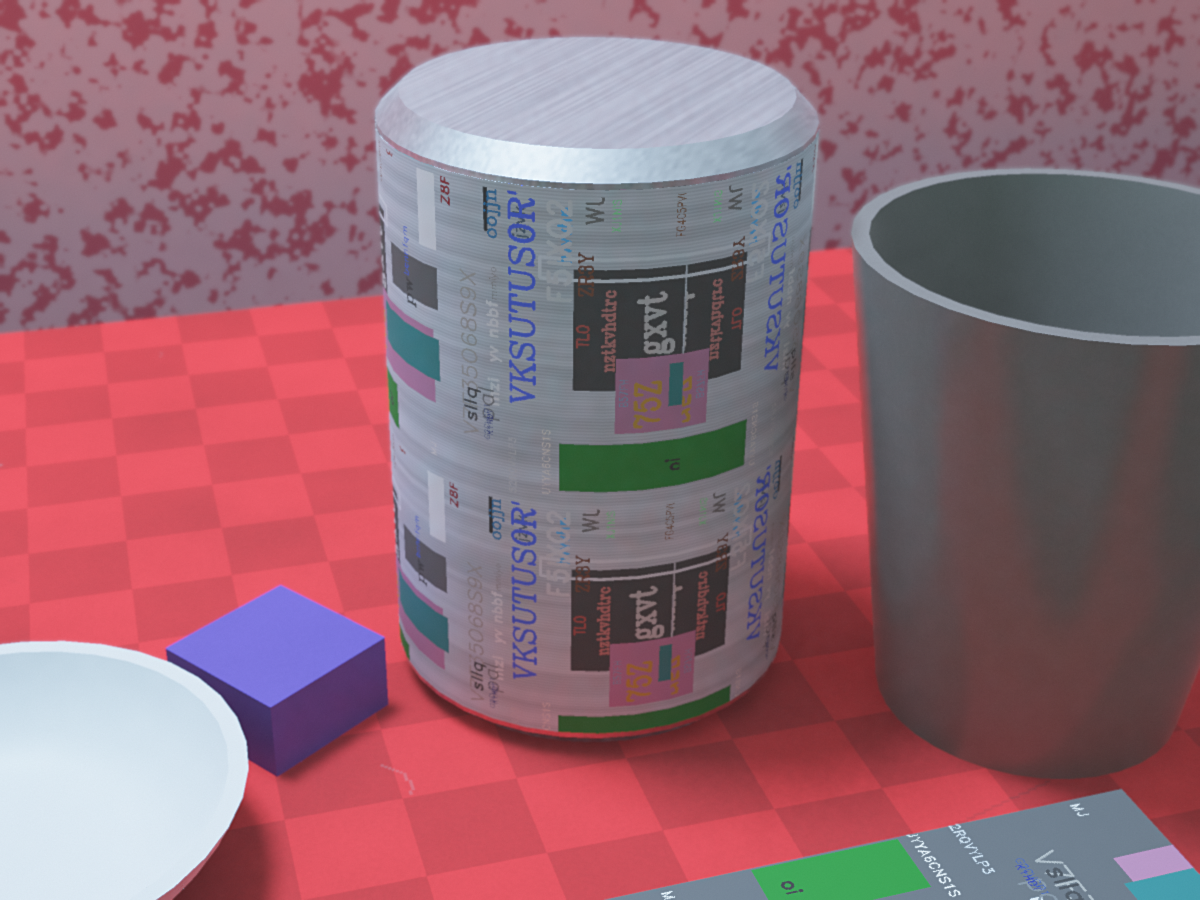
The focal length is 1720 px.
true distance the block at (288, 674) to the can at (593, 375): 0.079 metres
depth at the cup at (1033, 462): 0.264 metres
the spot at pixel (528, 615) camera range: 0.292 metres
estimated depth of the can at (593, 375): 0.269 metres
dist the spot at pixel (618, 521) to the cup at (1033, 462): 0.067 metres
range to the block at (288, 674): 0.299 metres
